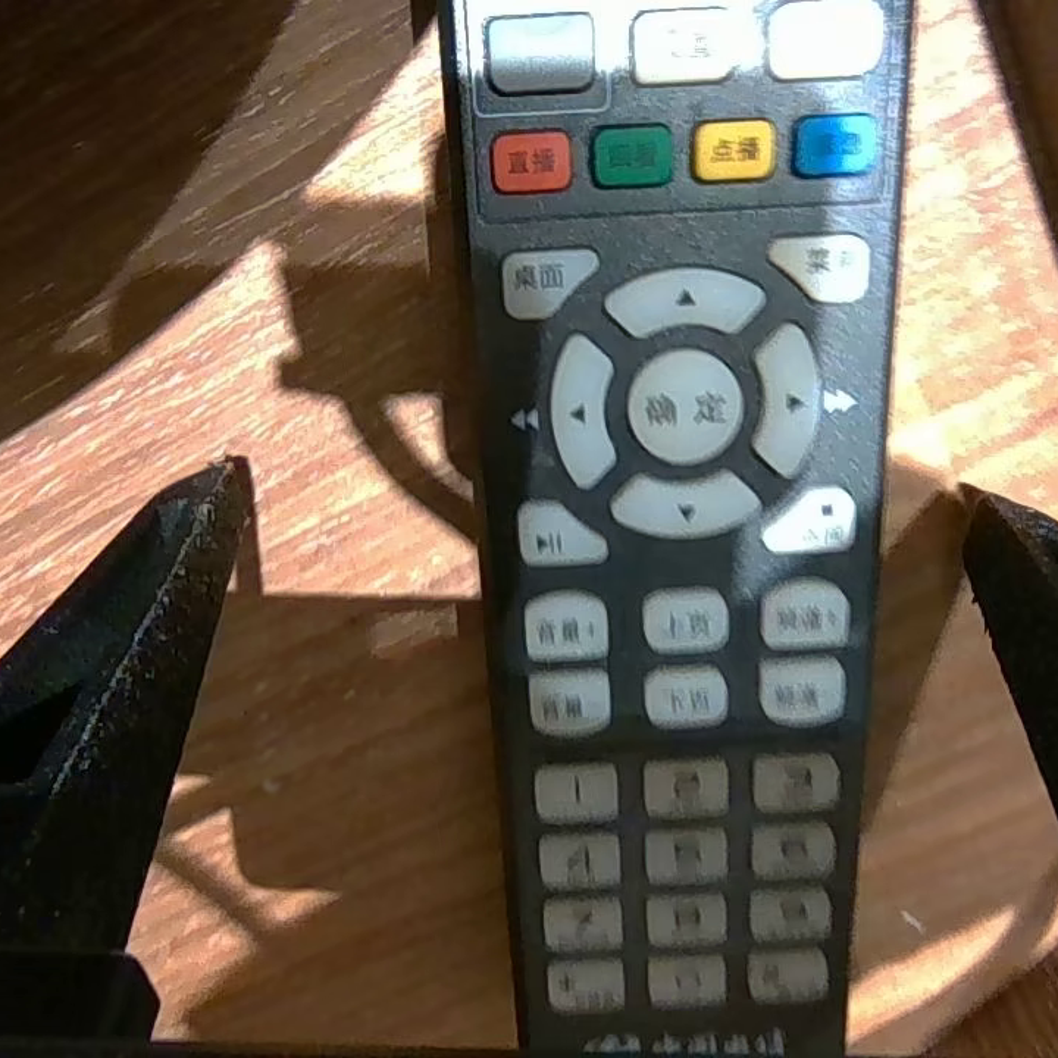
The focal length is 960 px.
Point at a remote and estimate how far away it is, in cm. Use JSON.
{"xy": [678, 130], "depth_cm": 9.7}
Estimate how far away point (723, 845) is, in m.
0.122
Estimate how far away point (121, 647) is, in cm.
8.7
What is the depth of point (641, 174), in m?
0.098
